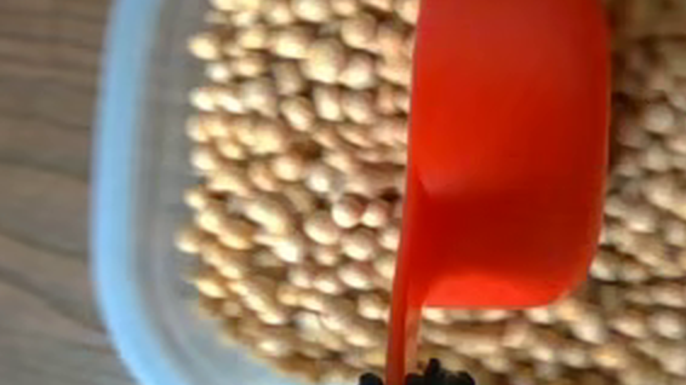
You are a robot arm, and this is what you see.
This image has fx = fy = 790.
Prompt: camera to the point at 609,340 distance pls
Give it in inches. Roughly is fine.
Response: About 6 inches

Prompt: Tell me the distance between the point at 629,185 and the point at 330,255. Give it in inches. Roughly is fine.
Response: About 2 inches

Prompt: is the point at 335,284 further away than 10 inches from cam
Response: No

Prompt: Could you tell me how far apart the point at 350,139 and the point at 112,204 really are, in inches? Roughly is fine.
Response: About 2 inches

Prompt: What distance is the point at 629,185 from the camera at, in inches? Roughly is fine.
Response: About 6 inches

